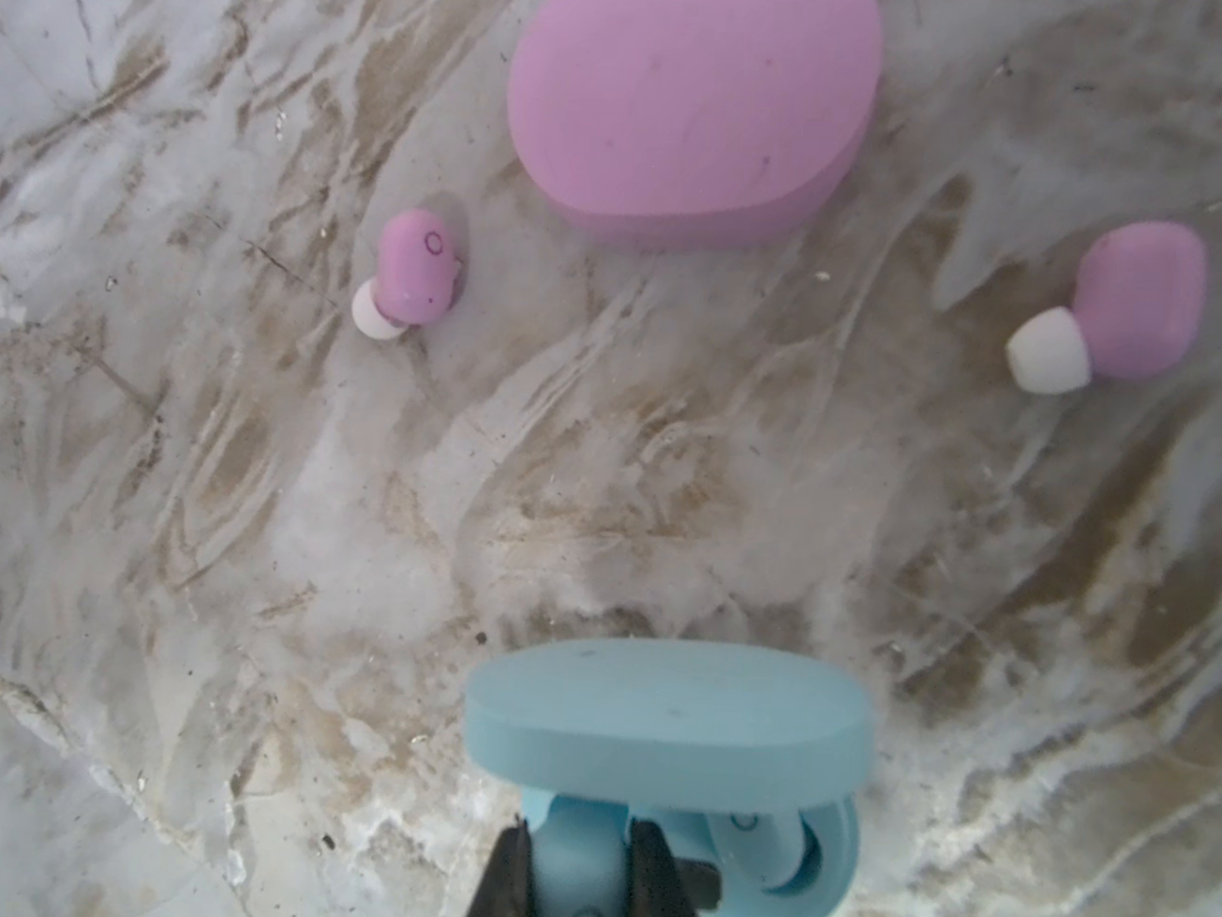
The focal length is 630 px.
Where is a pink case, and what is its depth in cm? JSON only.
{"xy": [697, 61], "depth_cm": 9.7}
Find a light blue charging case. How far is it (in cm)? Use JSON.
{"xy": [716, 741], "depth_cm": 7.4}
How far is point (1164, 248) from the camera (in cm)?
9.1
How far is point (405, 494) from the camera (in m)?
0.145
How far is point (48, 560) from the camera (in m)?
0.180
